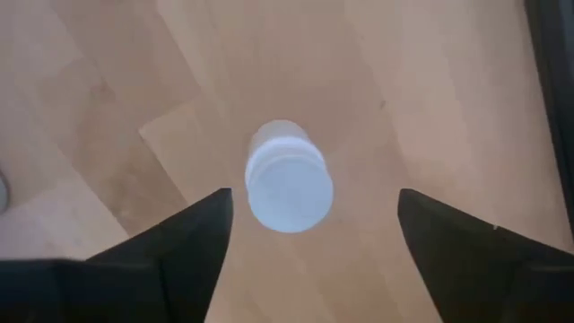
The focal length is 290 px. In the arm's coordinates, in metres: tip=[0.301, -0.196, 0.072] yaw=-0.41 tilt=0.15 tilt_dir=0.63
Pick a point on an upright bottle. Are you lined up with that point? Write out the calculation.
Upright bottle: pixel (289, 183)
Where the gripper would land: (309, 198)
Error right in the picture ~ -0.009 m
Error up in the picture ~ 0.006 m
Picture right, in the arm's axes = (cos(yaw), sin(yaw)) = (cos(-0.41), sin(-0.41)) = (0.917, -0.399)
Picture up, in the arm's axes = (-sin(yaw), cos(yaw)) = (0.399, 0.917)
Move = error right * picture right + error up * picture up = -0.009 * (0.917, -0.399) + 0.006 * (0.399, 0.917) = (-0.006, 0.009) m
New position = tip + move = (0.301, -0.196) + (-0.006, 0.009) = (0.295, -0.187) m
Length of the move = sqrt((-0.006)**2 + 0.009**2) = 0.011 m
Lined up (within 0.02 m)? 0.011 < 0.02, so yes
